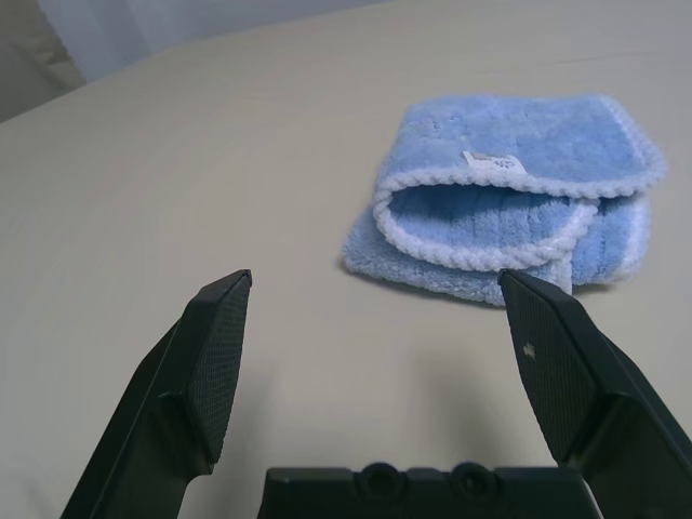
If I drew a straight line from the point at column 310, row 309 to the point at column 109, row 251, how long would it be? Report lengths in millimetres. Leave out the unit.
197
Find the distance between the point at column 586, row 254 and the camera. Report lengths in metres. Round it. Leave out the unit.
0.18
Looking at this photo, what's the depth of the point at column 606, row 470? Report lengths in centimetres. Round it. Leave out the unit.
8
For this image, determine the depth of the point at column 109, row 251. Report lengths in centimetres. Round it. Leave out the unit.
33
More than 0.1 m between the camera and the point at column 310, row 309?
yes
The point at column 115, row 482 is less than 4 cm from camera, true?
no
